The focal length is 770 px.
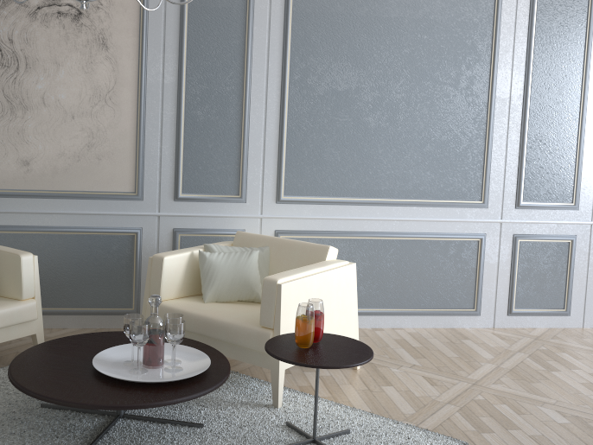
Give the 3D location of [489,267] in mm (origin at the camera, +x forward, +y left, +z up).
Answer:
(4770, -1166, -268)

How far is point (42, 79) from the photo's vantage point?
406cm

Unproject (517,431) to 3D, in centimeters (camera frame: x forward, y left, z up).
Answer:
(330, -91, -86)

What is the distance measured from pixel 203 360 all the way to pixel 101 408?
0.56 meters

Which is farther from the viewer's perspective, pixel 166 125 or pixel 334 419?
pixel 166 125

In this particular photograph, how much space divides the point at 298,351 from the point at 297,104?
6.08 feet

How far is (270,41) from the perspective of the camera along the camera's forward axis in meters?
4.28

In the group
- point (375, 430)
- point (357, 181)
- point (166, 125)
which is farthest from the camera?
point (357, 181)

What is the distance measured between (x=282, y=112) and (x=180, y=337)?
5.80 ft

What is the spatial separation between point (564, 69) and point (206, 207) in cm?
230

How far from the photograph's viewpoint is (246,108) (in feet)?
14.1

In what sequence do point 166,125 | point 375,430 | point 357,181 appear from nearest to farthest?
point 375,430
point 166,125
point 357,181

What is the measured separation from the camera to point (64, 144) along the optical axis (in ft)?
13.6

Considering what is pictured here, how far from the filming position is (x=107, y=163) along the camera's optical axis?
4198mm

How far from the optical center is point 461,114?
4582 millimetres

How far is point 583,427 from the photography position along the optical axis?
11.1 feet

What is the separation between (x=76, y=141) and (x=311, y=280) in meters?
1.60

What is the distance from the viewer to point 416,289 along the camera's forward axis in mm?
4695

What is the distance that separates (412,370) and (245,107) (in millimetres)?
1674

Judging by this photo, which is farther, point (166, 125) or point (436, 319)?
point (436, 319)

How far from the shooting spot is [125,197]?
4.24 meters

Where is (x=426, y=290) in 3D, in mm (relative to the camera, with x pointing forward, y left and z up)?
(4708, -777, -406)
